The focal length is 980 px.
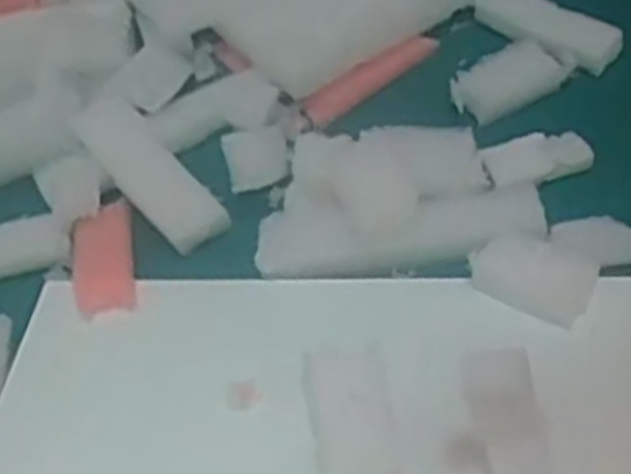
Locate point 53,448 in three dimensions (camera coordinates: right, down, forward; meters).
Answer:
(-0.109, 0.092, 0.452)

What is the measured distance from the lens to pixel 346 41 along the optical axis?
1.870 ft

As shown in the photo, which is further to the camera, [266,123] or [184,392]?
[266,123]

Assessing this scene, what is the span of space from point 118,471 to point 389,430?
0.393ft

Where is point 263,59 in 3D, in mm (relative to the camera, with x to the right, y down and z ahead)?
(-26, -97, 575)

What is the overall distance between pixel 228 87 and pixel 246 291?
0.133m

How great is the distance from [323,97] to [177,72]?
0.090 m

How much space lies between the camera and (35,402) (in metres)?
0.472

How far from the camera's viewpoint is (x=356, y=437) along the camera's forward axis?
40.1cm

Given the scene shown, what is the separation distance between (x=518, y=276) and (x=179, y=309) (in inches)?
6.32

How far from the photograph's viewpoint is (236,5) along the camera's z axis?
1.898ft

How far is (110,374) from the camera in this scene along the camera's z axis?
0.472 meters

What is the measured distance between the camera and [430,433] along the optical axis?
0.400 m

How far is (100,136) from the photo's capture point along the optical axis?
541mm

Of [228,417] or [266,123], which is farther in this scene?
[266,123]

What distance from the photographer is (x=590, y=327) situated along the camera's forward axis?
1.385ft

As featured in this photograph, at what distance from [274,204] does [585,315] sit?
0.178 meters

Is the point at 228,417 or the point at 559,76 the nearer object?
the point at 228,417

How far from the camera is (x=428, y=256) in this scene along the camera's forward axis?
461 millimetres

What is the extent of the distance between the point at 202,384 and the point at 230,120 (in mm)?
153

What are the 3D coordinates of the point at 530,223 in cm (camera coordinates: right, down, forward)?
(10.1, -0.7, 45.9)
